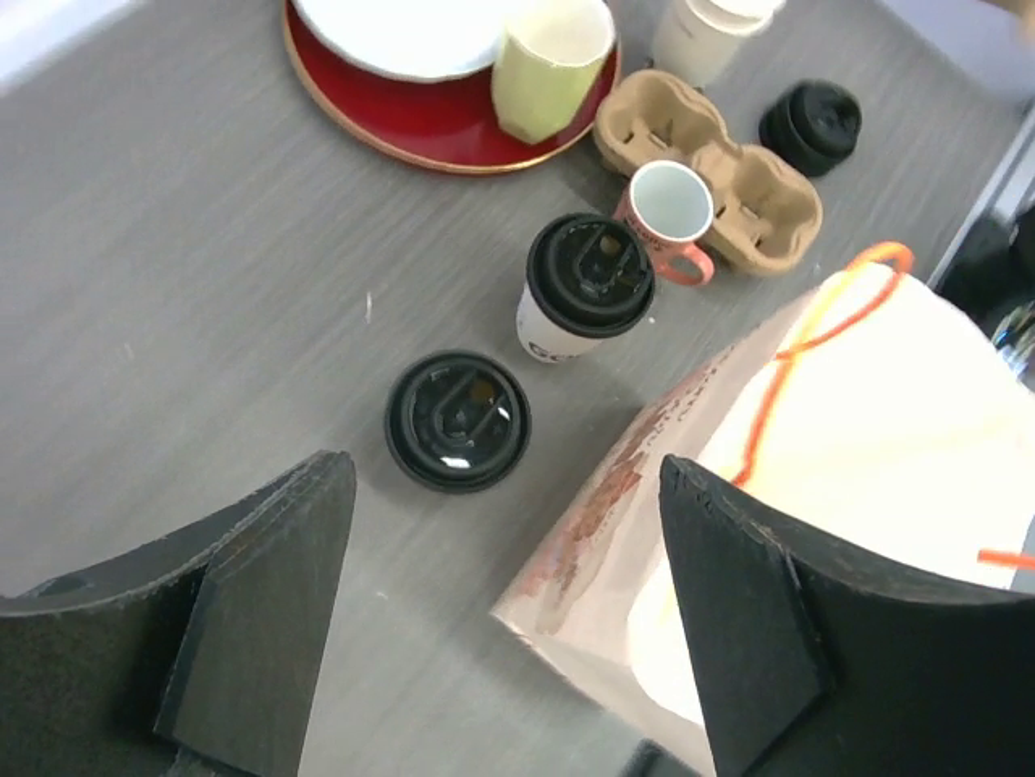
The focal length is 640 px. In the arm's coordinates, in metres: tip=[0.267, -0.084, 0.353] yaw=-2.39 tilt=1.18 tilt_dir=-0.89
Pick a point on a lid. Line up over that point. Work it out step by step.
Lid: at (458, 424)
Spot straight below the gripper: (440, 549)
Offset right in the picture ≈ 0.003 m
Offset up in the picture ≈ 0.066 m
Picture right, in the arm's axes = (cos(yaw), sin(yaw)) = (cos(-2.39), sin(-2.39)) = (-0.731, -0.683)
Picture up, in the arm's axes = (-sin(yaw), cos(yaw)) = (0.683, -0.731)
Move = offset right × picture right + offset up × picture up = 0.003 × (-0.731, -0.683) + 0.066 × (0.683, -0.731) = (0.043, -0.050) m
Target = tip + move = (0.267, -0.084) + (0.043, -0.050) = (0.310, -0.134) m
Length of the move = √(0.043² + (-0.050)²) = 0.066 m
Lined up before the move (within 0.02 m)? 0.066 ≥ 0.02, so no
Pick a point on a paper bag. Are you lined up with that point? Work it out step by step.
Paper bag: at (864, 413)
Spot straight below the gripper: (440, 549)
Offset right in the picture ≈ 0.166 m
Offset up in the picture ≈ 0.043 m
Picture right, in the arm's axes = (cos(yaw), sin(yaw)) = (cos(-2.39), sin(-2.39)) = (-0.731, -0.683)
Picture up, in the arm's axes = (-sin(yaw), cos(yaw)) = (0.683, -0.731)
Move = offset right × picture right + offset up × picture up = 0.166 × (-0.731, -0.683) + 0.043 × (0.683, -0.731) = (-0.092, -0.145) m
Target = tip + move = (0.267, -0.084) + (-0.092, -0.145) = (0.175, -0.229) m
Length of the move = √((-0.092)² + (-0.145)²) = 0.172 m
Lined up (within 0.02 m)? 0.172 ≥ 0.02, so no
